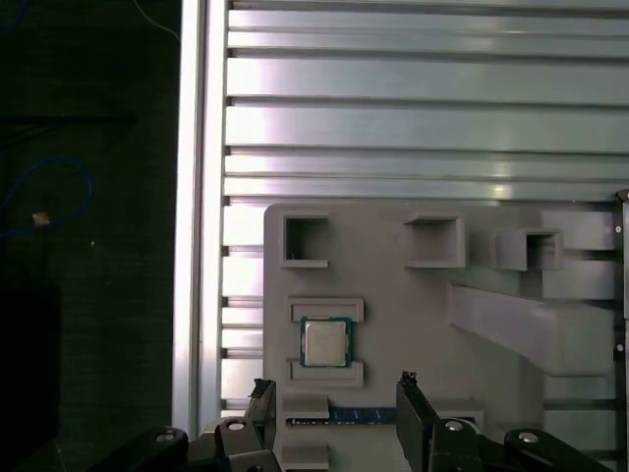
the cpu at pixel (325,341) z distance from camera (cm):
28
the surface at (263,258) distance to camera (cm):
30
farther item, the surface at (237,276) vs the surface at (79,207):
surface at (79,207)
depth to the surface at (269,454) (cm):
9
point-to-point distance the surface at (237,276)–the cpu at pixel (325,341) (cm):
9
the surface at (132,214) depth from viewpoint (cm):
115
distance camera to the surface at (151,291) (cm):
114
